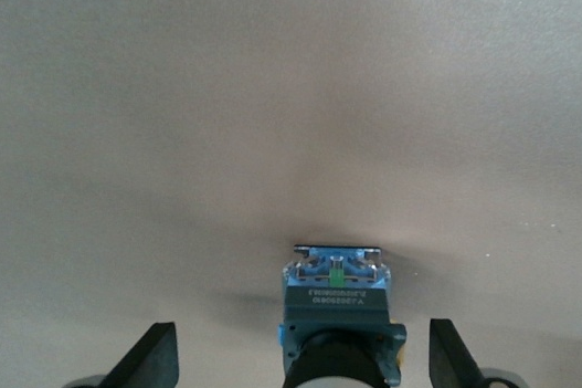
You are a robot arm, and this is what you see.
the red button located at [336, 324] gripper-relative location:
12 mm to the right, 19 mm up and 35 mm back
